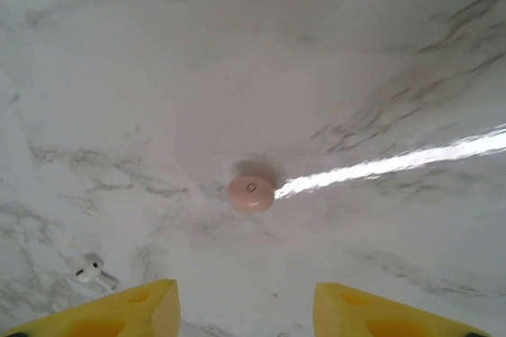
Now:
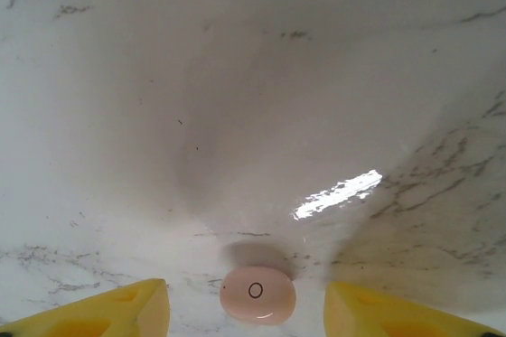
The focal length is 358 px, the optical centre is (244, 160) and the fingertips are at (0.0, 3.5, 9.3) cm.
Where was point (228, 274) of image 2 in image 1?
[233, 180]
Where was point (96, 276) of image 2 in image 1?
[131, 179]
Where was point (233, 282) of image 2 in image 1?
[235, 184]
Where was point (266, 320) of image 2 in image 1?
[255, 208]
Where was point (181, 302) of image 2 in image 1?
[193, 203]
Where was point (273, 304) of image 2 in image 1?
[261, 199]
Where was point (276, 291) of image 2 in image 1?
[264, 191]
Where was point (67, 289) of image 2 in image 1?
[103, 188]
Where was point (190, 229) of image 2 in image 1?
[213, 147]
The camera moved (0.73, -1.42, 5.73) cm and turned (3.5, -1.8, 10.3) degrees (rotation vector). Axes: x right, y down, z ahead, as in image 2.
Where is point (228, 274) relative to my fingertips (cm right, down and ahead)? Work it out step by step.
In image 1: (233, 180)
Lens distortion: small
Corrected for the turn = (233, 180) rotated by (-3.5, 1.8, -10.3) degrees = (250, 203)
Disparity in y = 203 - 274 = -71 px
Pixels from centre = 203 - 160 = 43 px
Depth = (focal length * move down - pixels from centre * move ahead) / disparity = (358 * (-1.42) - 43 * 5.73) / (-71) = (-508.36 - 246.39) / (-71) = -754.75 / (-71) = 10.6 cm
Right of the camera = (x - centre x) * depth / focal length = (228 - 244) * 10.6 / 358 = -0.5 cm
Down from the camera = (y - centre y) * depth / focal length = (274 - 160) * 10.6 / 358 = 3.4 cm
Offset = (right, down, depth) - fingertips = (-0.5, 3.4, 10.6) - (0.0, 3.5, 9.3) = (-0.5, -0.1, 1.3) cm
Between the fingers? maybe
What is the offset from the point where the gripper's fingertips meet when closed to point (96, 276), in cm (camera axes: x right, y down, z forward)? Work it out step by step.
In image 1: (131, 179)
Lens distortion: small
Corrected for the turn = (131, 179) rotated by (-3.5, 1.8, -10.3) degrees = (150, 220)
Disparity in y = 220 - 276 = -56 px
Pixels from centre = 220 - 160 = 60 px
Depth = (focal length * move down - pixels from centre * move ahead) / disparity = (358 * (-1.42) - 60 * 5.73) / (-56) = (-508.36 - 343.8) / (-56) = -852.16 / (-56) = 15.2 cm
Right of the camera = (x - centre x) * depth / focal length = (96 - 244) * 15.2 / 358 = -6.3 cm
Down from the camera = (y - centre y) * depth / focal length = (276 - 160) * 15.2 / 358 = 4.9 cm
Offset = (right, down, depth) - fingertips = (-6.3, 4.9, 15.2) - (0.0, 3.5, 9.3) = (-6.3, 1.4, 5.9) cm
Between the fingers? no
